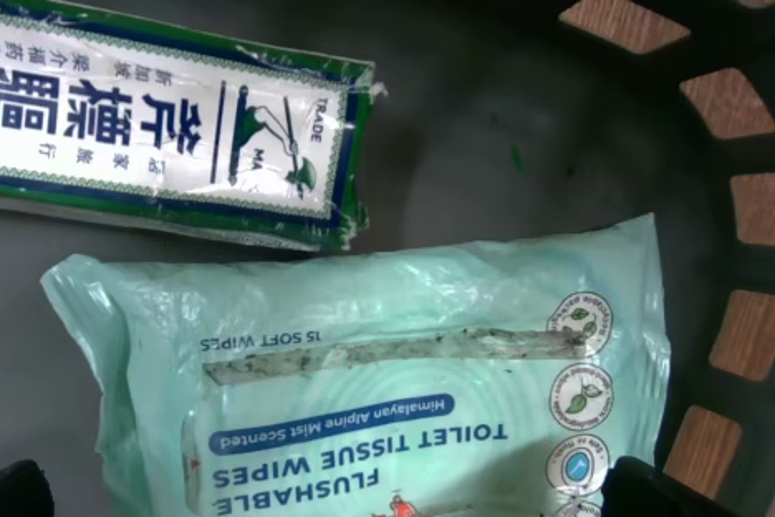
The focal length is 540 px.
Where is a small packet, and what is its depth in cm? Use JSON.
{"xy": [378, 408], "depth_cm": 10.5}
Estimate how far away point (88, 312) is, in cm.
10.3
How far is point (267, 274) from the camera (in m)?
0.103
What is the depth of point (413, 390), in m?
0.106
